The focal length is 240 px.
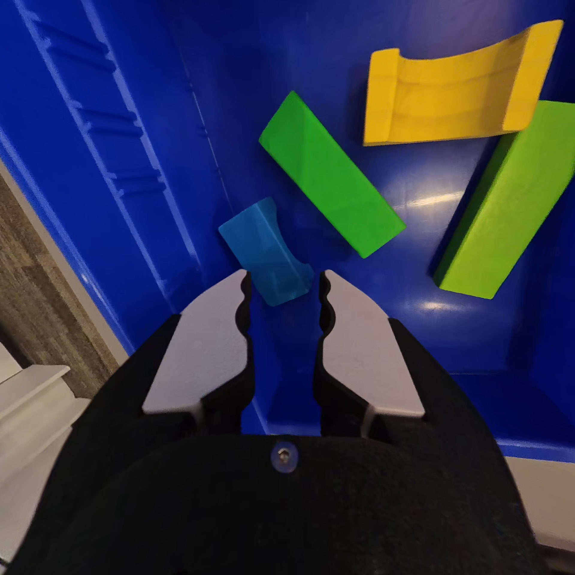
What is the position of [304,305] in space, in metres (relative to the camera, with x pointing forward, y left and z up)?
(0.189, -0.013, -0.014)

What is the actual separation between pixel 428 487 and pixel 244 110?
176 millimetres

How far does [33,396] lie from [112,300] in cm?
251.8

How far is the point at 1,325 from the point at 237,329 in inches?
104.31

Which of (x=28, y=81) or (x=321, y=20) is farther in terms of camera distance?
(x=321, y=20)

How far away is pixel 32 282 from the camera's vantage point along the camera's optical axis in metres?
1.43

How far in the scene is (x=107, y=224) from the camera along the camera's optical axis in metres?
0.09

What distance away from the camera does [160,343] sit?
80 mm

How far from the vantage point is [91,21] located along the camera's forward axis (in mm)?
93

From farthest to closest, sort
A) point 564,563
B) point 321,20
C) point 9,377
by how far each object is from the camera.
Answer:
point 9,377 → point 564,563 → point 321,20

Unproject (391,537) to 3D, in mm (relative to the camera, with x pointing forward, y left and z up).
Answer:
(40, -17, -41)

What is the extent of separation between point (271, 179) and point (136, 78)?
0.08m

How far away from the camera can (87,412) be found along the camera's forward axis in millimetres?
60

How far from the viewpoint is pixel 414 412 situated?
0.203 feet

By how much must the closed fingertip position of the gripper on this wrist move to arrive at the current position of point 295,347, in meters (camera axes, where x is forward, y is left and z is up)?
(0.065, -0.008, -0.060)

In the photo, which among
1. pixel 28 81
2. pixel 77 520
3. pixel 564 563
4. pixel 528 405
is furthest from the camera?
pixel 564 563

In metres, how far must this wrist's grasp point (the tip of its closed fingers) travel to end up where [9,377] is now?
2.68

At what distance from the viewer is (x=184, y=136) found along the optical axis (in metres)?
0.13

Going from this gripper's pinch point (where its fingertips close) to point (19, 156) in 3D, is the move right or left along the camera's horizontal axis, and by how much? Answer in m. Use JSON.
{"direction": "left", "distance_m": 0.079}

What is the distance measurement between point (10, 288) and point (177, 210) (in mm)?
2171

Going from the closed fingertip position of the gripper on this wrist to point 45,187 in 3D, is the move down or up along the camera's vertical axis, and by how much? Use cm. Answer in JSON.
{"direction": "up", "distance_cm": 2.4}

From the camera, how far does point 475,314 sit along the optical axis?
0.16 metres

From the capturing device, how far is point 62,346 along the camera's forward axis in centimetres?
166.9

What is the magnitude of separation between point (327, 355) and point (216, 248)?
0.10 metres

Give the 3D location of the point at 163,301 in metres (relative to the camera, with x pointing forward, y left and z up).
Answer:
(0.114, 0.059, -0.007)

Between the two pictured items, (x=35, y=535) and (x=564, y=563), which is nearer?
(x=35, y=535)

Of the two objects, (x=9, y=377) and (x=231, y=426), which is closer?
(x=231, y=426)
